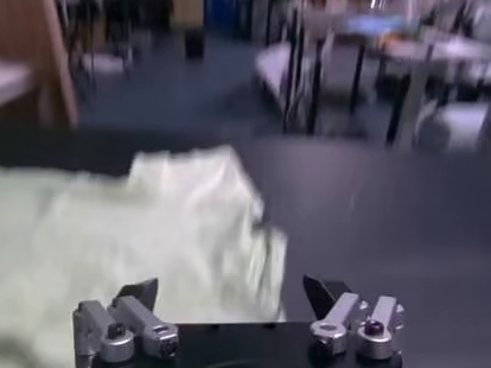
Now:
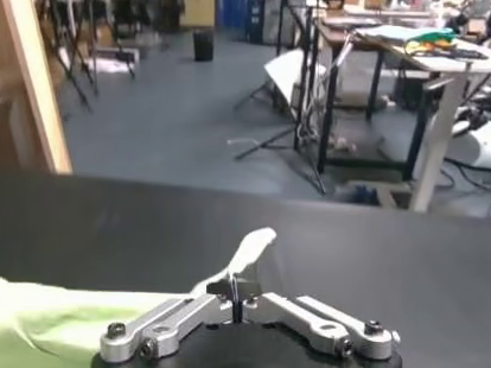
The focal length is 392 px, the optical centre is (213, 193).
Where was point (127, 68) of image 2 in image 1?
[122, 64]
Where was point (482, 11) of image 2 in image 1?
[451, 9]
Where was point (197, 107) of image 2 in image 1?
[191, 100]
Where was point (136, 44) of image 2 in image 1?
[129, 42]
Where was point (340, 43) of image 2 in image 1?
[324, 36]
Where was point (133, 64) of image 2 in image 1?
[127, 61]
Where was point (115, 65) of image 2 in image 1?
[110, 61]
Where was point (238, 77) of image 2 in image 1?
[229, 73]
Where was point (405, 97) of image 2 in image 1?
[385, 90]
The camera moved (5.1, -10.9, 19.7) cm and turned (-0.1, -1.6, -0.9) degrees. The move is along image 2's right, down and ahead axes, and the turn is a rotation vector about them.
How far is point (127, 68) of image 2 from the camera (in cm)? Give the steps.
Match in image 1: (122, 64)
Lens distortion: small
Corrected for the turn = (122, 64) rotated by (0.1, 1.6, 0.9) degrees = (135, 63)
Parallax in x = 135 - 127 = 8 px, too small to triangulate
Depth: about 451.0 cm
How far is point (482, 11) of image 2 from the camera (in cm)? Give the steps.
Match in image 1: (451, 9)
Lens distortion: small
Corrected for the turn = (451, 9) rotated by (0.1, 1.6, 0.9) degrees = (469, 9)
Parallax in x = 469 - 482 = -13 px
Pixels from centre = 469 - 213 = 256 px
Depth = (focal length * move right - pixels from centre * move ahead) / parallax = (392 * 5.1 - 256 * 19.7) / (-13) = (1999.2 - 5043.2) / (-13) = -3044 / (-13) = 234.2 cm
